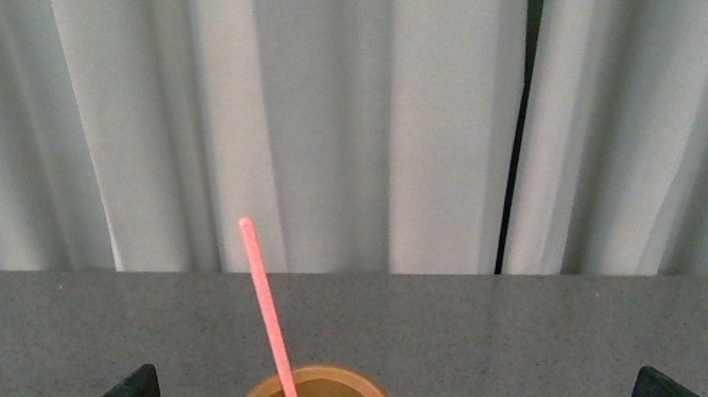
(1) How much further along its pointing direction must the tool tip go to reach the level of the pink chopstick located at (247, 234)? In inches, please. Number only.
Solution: 7.6
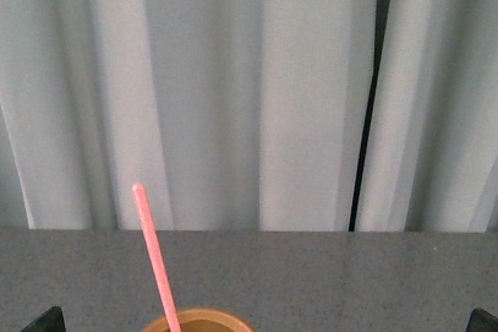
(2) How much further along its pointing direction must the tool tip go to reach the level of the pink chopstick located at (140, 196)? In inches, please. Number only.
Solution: 7.6
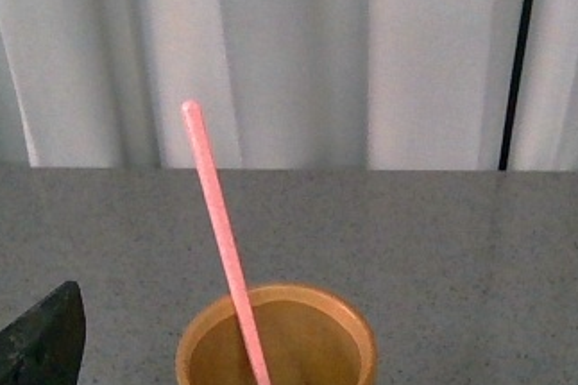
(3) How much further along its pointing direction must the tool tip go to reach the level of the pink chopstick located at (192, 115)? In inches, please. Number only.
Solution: 7.7
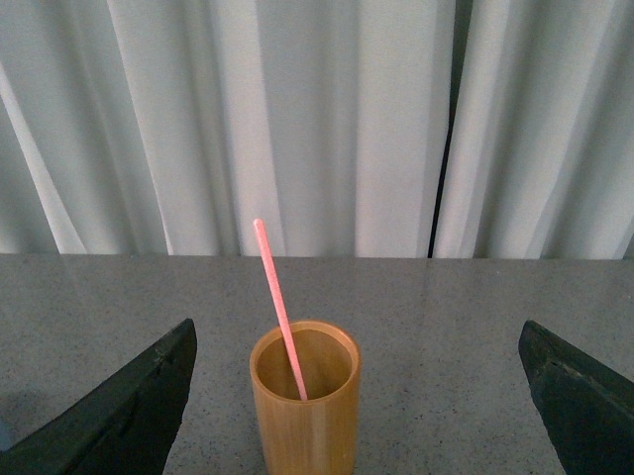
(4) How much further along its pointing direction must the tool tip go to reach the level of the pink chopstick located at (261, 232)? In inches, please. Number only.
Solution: 7.6
